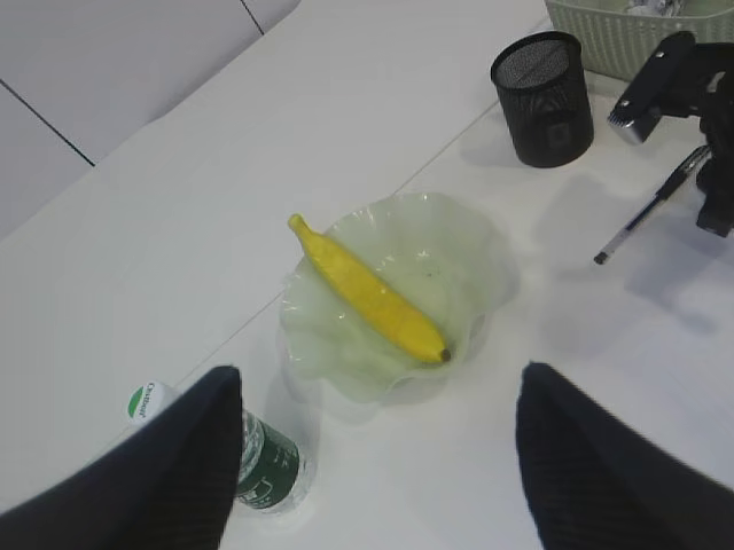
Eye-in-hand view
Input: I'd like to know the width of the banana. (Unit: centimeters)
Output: 3.8 cm
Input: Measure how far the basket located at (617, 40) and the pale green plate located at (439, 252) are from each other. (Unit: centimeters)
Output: 28.0 cm
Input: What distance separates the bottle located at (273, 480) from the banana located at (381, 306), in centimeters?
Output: 17.5 cm
